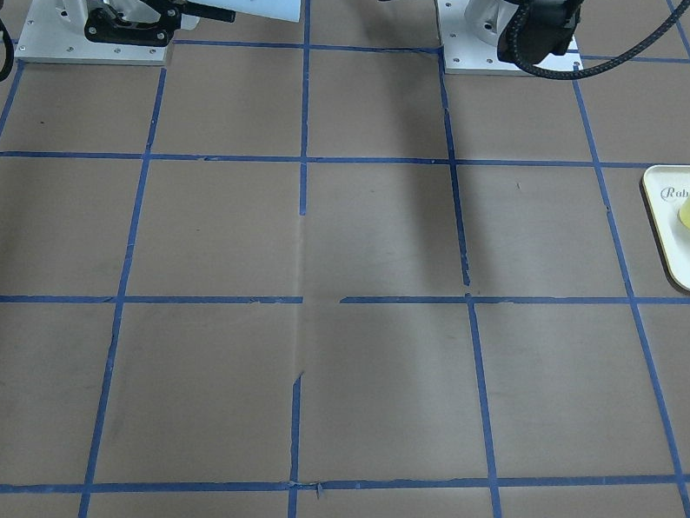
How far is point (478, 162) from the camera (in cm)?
98.5
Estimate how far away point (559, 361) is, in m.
0.83
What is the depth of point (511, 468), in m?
0.75
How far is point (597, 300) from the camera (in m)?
0.87
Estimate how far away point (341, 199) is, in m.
0.94
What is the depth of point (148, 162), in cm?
95.2
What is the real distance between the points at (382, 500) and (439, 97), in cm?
63.9
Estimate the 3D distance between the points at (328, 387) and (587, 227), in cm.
46.6
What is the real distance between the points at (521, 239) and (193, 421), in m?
0.53
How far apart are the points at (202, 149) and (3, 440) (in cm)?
48.2
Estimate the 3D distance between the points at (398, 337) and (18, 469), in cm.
49.5
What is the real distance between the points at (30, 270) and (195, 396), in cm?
30.8
